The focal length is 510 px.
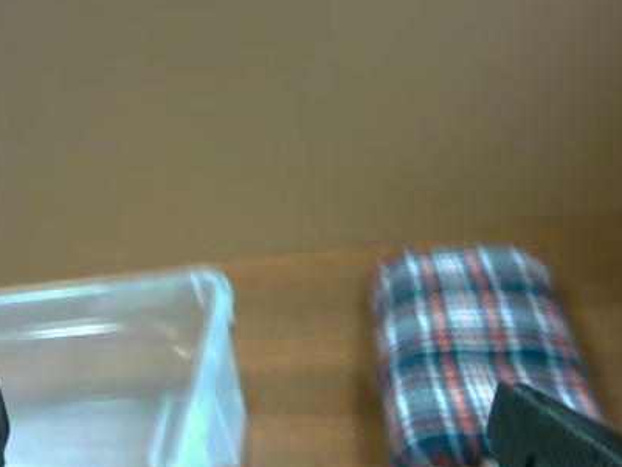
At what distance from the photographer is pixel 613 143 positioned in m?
0.54

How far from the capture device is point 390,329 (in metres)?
0.43

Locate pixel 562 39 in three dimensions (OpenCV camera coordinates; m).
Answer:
(0.227, -0.177, 0.476)

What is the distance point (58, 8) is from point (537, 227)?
55.2 cm

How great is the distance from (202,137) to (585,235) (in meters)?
0.42

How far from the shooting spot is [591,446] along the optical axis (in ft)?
0.24

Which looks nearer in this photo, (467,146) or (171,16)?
(171,16)

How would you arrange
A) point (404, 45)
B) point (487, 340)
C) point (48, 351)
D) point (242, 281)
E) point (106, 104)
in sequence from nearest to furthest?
point (487, 340), point (48, 351), point (404, 45), point (106, 104), point (242, 281)

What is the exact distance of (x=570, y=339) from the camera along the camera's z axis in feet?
1.37

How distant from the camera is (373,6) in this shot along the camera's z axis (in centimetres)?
45.7

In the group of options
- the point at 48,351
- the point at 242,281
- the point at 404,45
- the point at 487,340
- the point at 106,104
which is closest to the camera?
the point at 487,340

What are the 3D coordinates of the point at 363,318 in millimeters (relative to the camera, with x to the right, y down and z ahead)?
(51, 85, 514)

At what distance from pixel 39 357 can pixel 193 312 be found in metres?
0.16

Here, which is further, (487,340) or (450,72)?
(450,72)

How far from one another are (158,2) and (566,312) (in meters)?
0.47

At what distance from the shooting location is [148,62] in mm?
485

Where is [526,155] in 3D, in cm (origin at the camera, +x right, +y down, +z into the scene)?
(22.3, -8.1, 54.5)

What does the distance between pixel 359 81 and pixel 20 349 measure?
40.7cm

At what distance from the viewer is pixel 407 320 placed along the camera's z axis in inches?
16.90

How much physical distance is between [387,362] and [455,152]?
24.8 cm

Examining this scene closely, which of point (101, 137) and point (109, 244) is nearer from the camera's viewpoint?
point (101, 137)

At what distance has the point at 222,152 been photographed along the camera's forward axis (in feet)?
1.78

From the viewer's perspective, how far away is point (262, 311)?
0.55 m
